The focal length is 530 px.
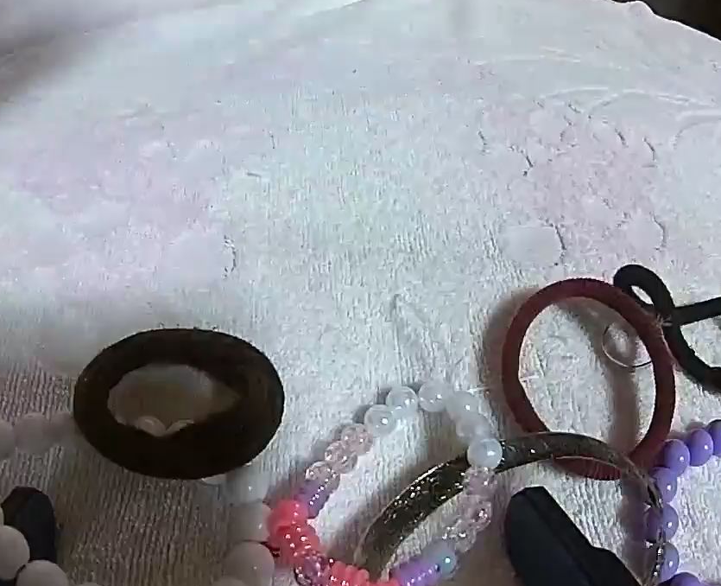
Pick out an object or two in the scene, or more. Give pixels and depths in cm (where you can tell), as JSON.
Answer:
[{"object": "dark brown scrunchie", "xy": [104, 413], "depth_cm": 10.2}, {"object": "black hair tie", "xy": [709, 373]}, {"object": "maroon hair ring", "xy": [520, 399]}, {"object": "white towel", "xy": [276, 181], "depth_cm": 17.2}]

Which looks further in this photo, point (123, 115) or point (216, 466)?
point (123, 115)

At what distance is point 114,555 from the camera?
0.09m

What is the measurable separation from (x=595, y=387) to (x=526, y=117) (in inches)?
5.28

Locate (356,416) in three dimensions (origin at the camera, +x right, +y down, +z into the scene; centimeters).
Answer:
(-0.1, 2.8, 11.9)

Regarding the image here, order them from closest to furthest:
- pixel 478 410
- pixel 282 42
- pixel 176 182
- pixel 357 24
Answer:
1. pixel 478 410
2. pixel 176 182
3. pixel 282 42
4. pixel 357 24

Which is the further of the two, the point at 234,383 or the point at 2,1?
the point at 2,1

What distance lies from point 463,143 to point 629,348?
10.0cm

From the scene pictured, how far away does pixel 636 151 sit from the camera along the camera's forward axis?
213 millimetres

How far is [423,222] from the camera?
0.540 ft

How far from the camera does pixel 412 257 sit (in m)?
0.15

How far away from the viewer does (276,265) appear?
0.15 m

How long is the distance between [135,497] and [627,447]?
0.12 m

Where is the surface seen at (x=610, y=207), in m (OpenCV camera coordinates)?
(0.093, -0.033, 0.180)

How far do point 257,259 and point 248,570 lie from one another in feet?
0.28

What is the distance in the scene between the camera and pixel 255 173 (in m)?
0.17

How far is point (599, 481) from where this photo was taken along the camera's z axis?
11.2 centimetres

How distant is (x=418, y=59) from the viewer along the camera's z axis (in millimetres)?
252
